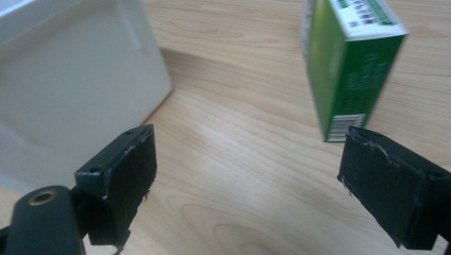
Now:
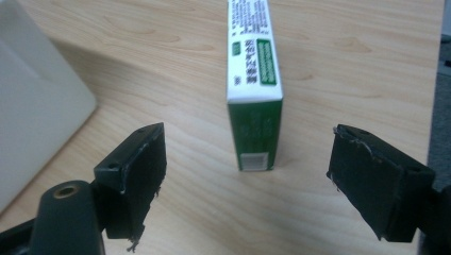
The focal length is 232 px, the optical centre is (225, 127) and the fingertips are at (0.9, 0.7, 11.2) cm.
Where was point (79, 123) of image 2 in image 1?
[158, 102]
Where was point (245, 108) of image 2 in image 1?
[362, 48]
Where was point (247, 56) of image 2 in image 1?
[356, 7]
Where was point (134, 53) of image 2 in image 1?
[200, 48]
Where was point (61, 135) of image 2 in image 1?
[143, 110]
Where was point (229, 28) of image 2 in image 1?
out of view
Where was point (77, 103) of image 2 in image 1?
[158, 83]
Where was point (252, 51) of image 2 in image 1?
[361, 3]
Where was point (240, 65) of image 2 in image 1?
[351, 13]
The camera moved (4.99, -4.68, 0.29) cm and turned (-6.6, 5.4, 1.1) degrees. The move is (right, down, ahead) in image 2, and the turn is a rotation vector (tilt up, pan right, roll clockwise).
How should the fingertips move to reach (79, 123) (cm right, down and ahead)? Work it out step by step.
Same point in image 1: (158, 102)
Lens distortion: small
With the camera's turn undone = (158, 102) rotated by (6.6, -5.4, -1.1) degrees = (131, 75)
Shift in x = 131 − 79 = 52 px
Pixels from centre = 131 − 225 = -94 px
Depth = (focal length × move right − pixels from centre × move ahead) ÷ shift = (232 × 4.99 − (-94) × 0.29) ÷ 52 = (1157.68 − (-27.26)) ÷ 52 = 1184.94 ÷ 52 = 22.8 cm
Right of the camera = (x − centre x) × depth ÷ focal length = (79 − 225) × 22.8 ÷ 232 = -14.3 cm
Down from the camera = (y − centre y) × depth ÷ focal length = (123 − 127) × 22.8 ÷ 232 = -0.4 cm
Offset = (right, down, depth) − fingertips = (-14.3, -0.4, 22.8) − (0.9, 0.7, 11.2) = (-15.2, -1.1, 11.6) cm
Would closing now pinch that exact spot? no
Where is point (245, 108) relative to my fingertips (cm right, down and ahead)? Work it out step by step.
Same point in image 1: (362, 48)
Lens distortion: small
With the camera's turn undone = (362, 48) rotated by (6.6, -5.4, -1.1) degrees = (338, 19)
Shift in x = 338 − 245 = 93 px
Pixels from centre = 338 − 225 = 113 px
Depth = (focal length × move right − pixels from centre × move ahead) ÷ shift = (232 × 4.99 − 113 × 0.29) ÷ 93 = (1157.68 − 32.77) ÷ 93 = 1124.91 ÷ 93 = 12.1 cm
Right of the camera = (x − centre x) × depth ÷ focal length = (245 − 225) × 12.1 ÷ 232 = 1.0 cm
Down from the camera = (y − centre y) × depth ÷ focal length = (108 − 127) × 12.1 ÷ 232 = -1.0 cm
Offset = (right, down, depth) − fingertips = (1.0, -1.0, 12.1) − (0.9, 0.7, 11.2) = (0.1, -1.7, 0.9) cm
Would closing now pinch that exact spot? maybe
